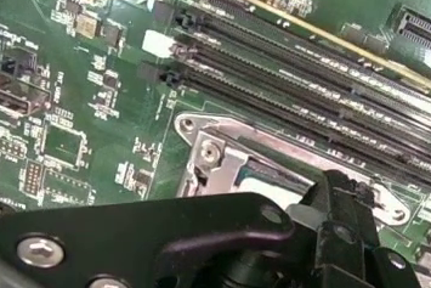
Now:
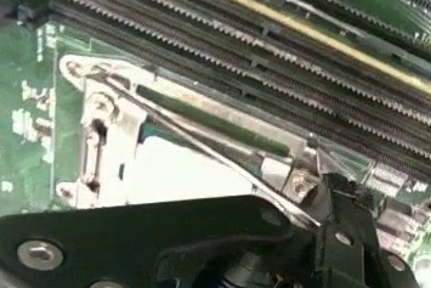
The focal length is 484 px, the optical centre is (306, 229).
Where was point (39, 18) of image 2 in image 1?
[179, 81]
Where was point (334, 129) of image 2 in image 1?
[397, 167]
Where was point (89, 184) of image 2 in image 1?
hidden
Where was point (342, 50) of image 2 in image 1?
[409, 104]
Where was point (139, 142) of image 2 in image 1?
[235, 184]
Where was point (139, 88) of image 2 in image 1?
[240, 138]
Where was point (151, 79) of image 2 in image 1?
[251, 132]
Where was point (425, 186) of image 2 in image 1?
out of view
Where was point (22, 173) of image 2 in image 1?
hidden
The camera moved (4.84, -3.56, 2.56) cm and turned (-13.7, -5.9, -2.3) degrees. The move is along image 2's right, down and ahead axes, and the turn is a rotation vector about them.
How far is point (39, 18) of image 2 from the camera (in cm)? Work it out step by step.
Match in image 1: (179, 81)
Lens distortion: small
With the camera's turn undone = (179, 81) rotated by (13.7, 5.9, 2.3) degrees = (229, -58)
Shift in x = 229 - 39 = 190 px
Pixels from centre = 229 - 306 = -77 px
Depth = (focal length × move right - pixels from centre × move ahead) / shift = (484 × 4.84 - (-77) × 2.56) / 190 = (2342.56 - (-197.12)) / 190 = 2539.68 / 190 = 13.4 cm
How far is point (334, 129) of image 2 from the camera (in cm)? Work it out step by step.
Match in image 1: (397, 167)
Lens distortion: small
With the camera's turn undone = (397, 167) rotated by (13.7, 5.9, 2.3) degrees = (463, 45)
Shift in x = 463 - 334 = 129 px
Pixels from centre = 463 - 306 = 157 px
Depth = (focal length × move right - pixels from centre × move ahead) / shift = (484 × 4.84 - 157 × 2.56) / 129 = (2342.56 - 401.92) / 129 = 1940.64 / 129 = 15.0 cm
